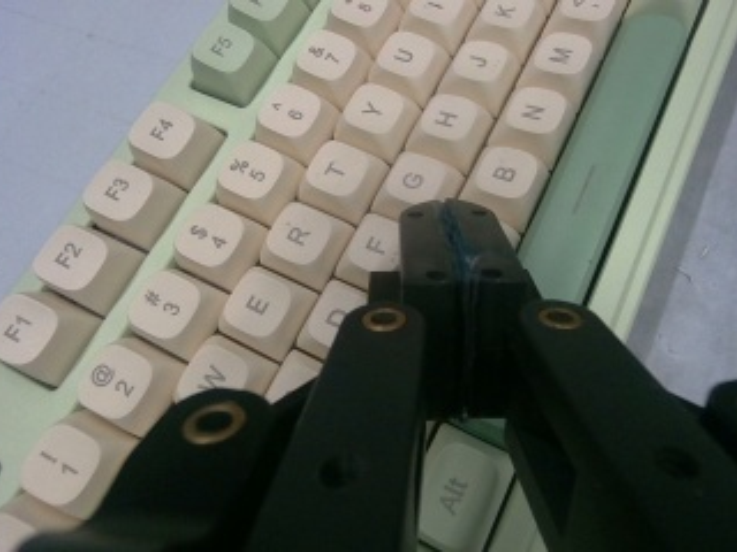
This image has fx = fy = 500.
Moving the letter keys seen at 344,173 horizontally to reach the green space bar seen at 606,148: right or left?
Answer: right
Is the letter keys seen at 344,173 slimmer than 3.4 centimetres? (yes/no)
Answer: Yes
